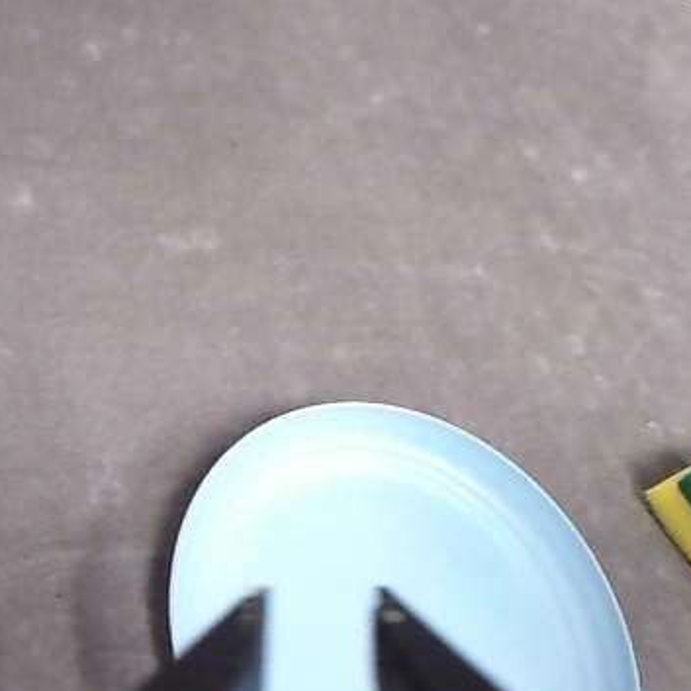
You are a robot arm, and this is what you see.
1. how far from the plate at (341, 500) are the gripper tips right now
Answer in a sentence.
Measured at the fingertips, my distance to the plate is 262 millimeters.
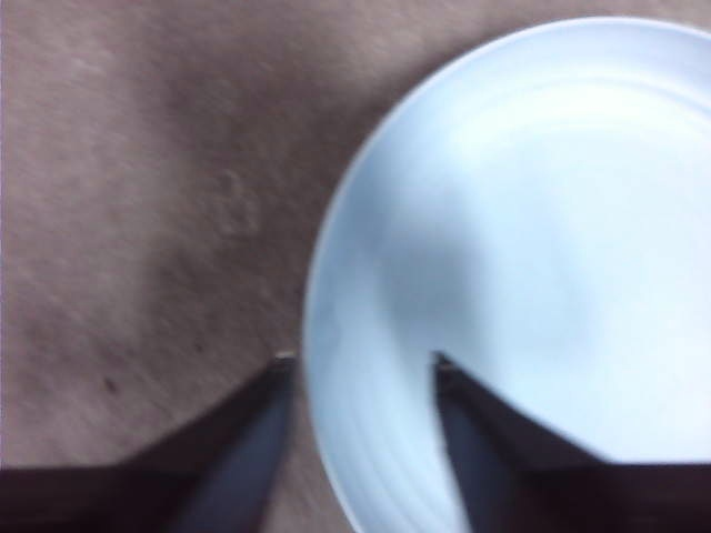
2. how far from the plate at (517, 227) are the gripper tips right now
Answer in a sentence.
Measured at the fingertips, my distance to the plate is 88 millimeters.
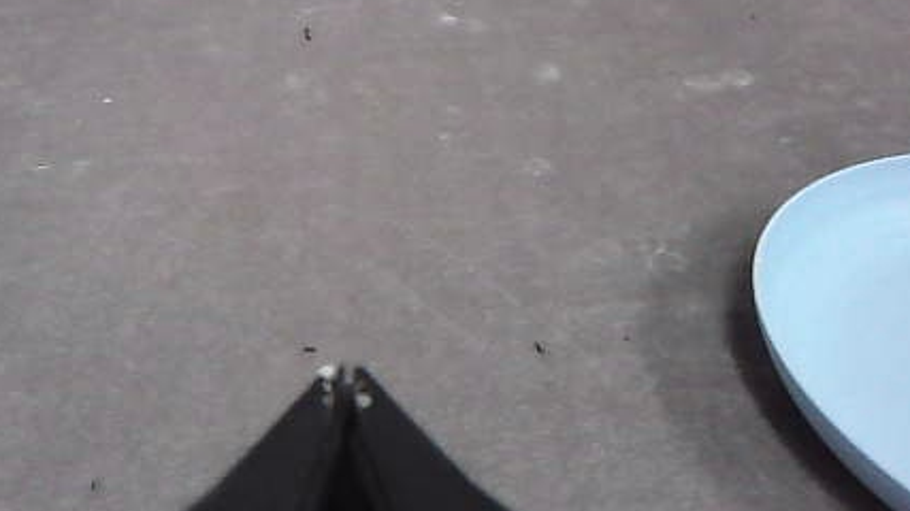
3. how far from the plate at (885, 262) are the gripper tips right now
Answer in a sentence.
Measured at the fingertips, my distance to the plate is 275 millimeters.
